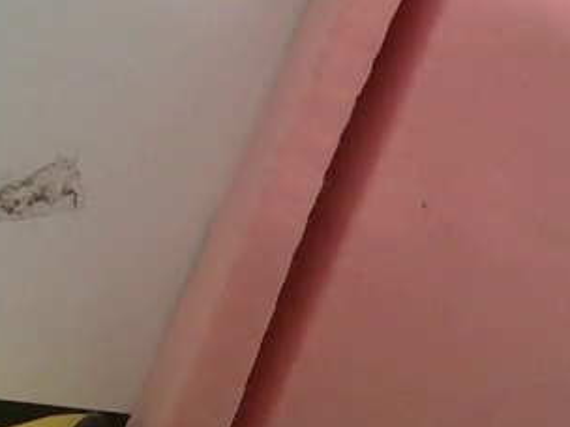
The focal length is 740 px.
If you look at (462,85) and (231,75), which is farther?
(231,75)

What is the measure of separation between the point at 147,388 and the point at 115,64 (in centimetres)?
4.4

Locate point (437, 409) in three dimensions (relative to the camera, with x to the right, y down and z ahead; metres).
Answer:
(0.017, 0.022, 0.081)

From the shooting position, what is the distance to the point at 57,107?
0.106 meters

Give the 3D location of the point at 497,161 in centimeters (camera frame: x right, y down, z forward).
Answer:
(2.3, -0.6, 7.9)

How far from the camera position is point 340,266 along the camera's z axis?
0.077 metres

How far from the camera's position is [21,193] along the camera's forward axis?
105mm

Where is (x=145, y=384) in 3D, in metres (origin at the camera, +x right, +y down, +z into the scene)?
(-0.019, 0.023, 0.107)

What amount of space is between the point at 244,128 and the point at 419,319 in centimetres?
4.5

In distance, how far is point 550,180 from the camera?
0.266ft

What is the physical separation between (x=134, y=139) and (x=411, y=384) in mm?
53

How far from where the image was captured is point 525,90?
3.09 inches

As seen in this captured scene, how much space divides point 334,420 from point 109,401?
0.044 metres

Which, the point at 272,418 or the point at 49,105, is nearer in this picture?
the point at 272,418

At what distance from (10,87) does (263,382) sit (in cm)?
5.5

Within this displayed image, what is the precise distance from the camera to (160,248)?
0.110 m

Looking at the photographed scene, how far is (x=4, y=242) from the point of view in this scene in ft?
0.346

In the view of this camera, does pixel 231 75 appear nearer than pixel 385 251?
No

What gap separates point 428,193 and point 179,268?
0.046 meters

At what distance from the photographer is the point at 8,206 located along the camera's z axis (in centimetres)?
10.5

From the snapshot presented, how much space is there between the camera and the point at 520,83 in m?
0.078
